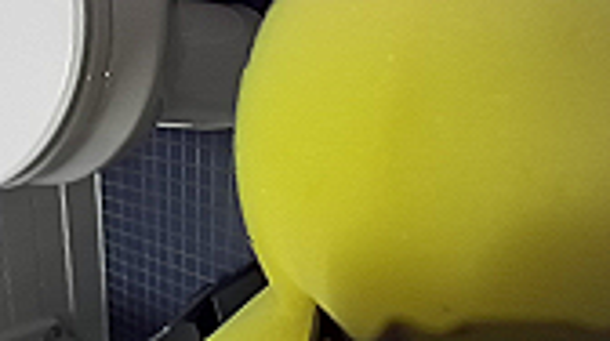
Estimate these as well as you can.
Input: Measured from the camera, is the point at (139, 114) farther than the point at (85, 85)?
(A) Yes
(B) No
Output: A
Input: depth of the point at (92, 194)
(A) 198.4 cm
(B) 100.5 cm
Output: B
Input: Tell me if the point at (45, 67) is beyond 40 cm from the camera.
(A) Yes
(B) No
Output: B
Input: Estimate how far the point at (114, 277) lies from the point at (85, 85) in the physical scene.
(A) 219.1 cm
(B) 47.3 cm
(C) 22.0 cm
(D) 101.8 cm
Output: D
Input: Looking at this photo, what's the depth of the point at (150, 67)?
(A) 43.9 cm
(B) 29.2 cm
Output: B
Input: Given 70 cm, is the point at (114, 277) nearer the camera than that?
(A) Yes
(B) No
Output: B
